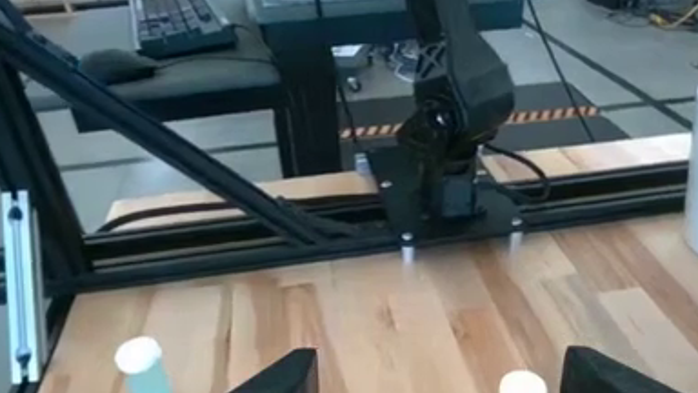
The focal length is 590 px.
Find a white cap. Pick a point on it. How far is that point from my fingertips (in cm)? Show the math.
Where the fingertips would meet: pixel (443, 371), depth ≈ 10.9 cm
White cap: pixel (139, 352), depth ≈ 38.1 cm
Ahead = object depth - fingertip depth = 38.1 - 10.9 = 27.2 cm
Right of the fingertips ≈ -17.1 cm
Down from the fingertips ≈ 3.4 cm
Total distance = √(ahead² + right² + down²) = √(27.2² + (-17.1)² + 3.4²) = 32.3 cm
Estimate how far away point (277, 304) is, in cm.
51.5
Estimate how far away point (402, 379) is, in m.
0.437
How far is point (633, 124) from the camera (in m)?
2.666
